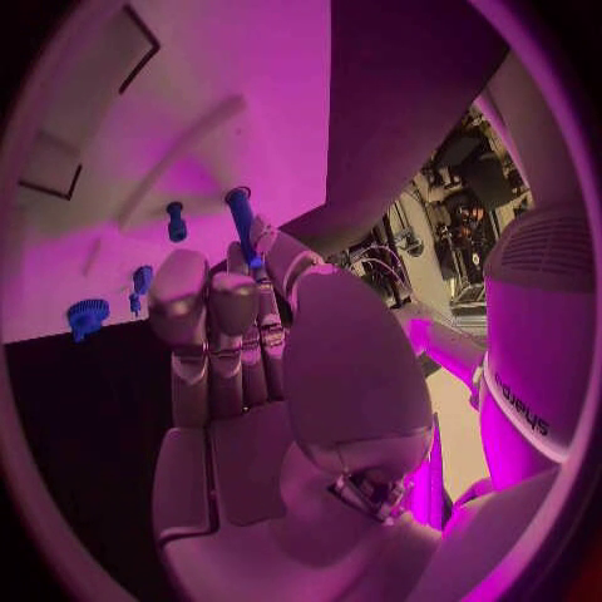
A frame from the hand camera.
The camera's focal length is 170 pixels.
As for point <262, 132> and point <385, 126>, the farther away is point <385, 126>.
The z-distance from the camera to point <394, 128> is 11.8 centimeters.
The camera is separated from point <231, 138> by 7.6 centimeters.
